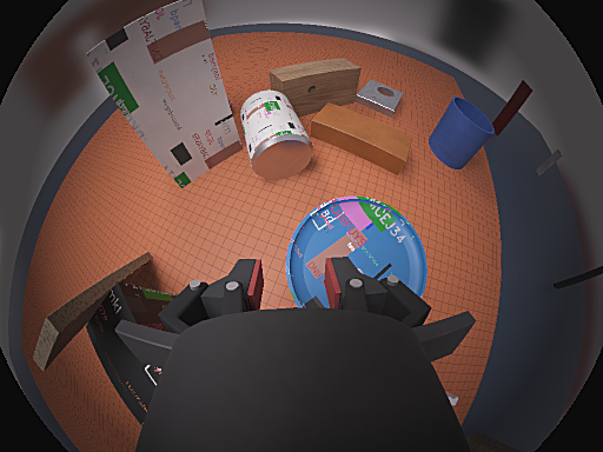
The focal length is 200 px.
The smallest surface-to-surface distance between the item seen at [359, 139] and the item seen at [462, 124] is 6 centimetres.
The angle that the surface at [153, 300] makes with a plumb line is 0°.
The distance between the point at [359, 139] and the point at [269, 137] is 12 centimetres.
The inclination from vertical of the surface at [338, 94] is 0°.
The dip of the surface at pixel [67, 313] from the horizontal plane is 89°.
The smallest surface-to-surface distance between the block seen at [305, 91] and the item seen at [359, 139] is 2 centimetres.
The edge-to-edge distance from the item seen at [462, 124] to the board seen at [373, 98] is 8 centimetres.
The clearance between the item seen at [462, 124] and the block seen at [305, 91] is 16 centimetres.
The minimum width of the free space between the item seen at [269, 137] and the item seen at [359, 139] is 2 centimetres.
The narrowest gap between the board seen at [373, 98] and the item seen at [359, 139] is 8 centimetres.
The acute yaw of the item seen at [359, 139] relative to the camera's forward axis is 61°.
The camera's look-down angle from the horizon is 68°.
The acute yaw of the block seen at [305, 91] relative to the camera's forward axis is 61°.
